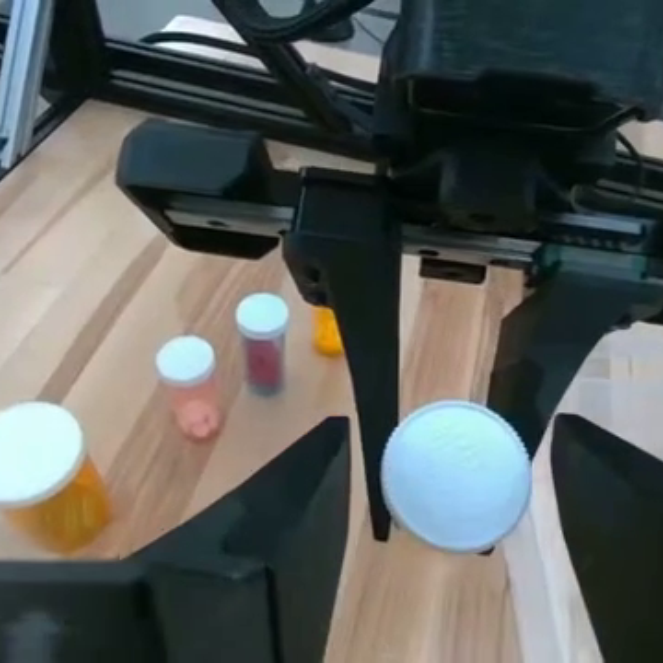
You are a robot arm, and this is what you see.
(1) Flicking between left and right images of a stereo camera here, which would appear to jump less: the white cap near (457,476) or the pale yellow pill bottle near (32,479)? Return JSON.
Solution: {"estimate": "the pale yellow pill bottle"}
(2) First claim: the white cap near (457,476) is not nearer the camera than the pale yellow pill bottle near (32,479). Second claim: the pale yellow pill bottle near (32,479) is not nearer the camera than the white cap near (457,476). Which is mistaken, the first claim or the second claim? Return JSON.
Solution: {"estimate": "the first claim"}
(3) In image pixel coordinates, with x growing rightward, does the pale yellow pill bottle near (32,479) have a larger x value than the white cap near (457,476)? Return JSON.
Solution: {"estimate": "no"}
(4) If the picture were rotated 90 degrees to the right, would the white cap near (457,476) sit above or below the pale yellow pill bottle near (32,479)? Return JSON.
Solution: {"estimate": "below"}
